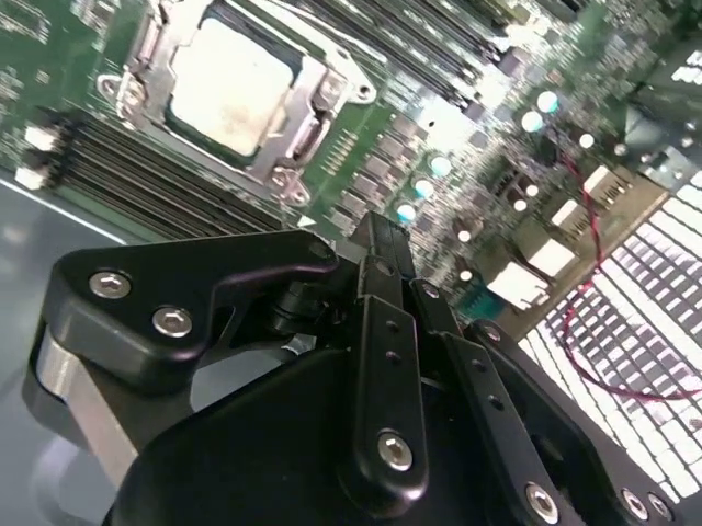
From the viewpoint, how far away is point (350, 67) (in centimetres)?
18.0

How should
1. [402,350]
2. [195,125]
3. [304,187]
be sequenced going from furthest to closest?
1. [304,187]
2. [195,125]
3. [402,350]

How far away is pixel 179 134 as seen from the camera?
0.629 feet

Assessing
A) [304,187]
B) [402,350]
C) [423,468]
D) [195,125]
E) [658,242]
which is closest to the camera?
[423,468]

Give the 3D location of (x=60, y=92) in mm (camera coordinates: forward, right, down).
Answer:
(189, -127, -74)

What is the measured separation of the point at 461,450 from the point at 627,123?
0.578 ft

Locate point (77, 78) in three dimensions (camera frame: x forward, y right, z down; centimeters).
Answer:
(18.6, -11.8, -7.9)

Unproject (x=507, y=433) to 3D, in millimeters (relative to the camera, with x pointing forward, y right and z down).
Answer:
(78, 29, 32)

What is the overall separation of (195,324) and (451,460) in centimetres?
5.1

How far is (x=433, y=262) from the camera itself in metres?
0.23

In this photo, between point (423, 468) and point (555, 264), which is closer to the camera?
point (423, 468)

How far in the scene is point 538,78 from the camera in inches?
7.13

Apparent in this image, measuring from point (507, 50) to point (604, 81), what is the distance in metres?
0.05

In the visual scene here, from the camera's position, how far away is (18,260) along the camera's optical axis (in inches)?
8.15

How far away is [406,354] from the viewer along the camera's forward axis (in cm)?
8.8

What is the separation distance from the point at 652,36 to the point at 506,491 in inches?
7.53

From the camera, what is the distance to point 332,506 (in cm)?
6.0

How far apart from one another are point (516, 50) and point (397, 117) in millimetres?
51

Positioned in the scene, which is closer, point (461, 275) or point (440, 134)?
point (440, 134)

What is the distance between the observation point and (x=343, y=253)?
0.432ft

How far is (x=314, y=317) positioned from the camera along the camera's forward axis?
0.12 meters

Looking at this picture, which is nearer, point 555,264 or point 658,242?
point 658,242

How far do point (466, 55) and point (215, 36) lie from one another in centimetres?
10.1
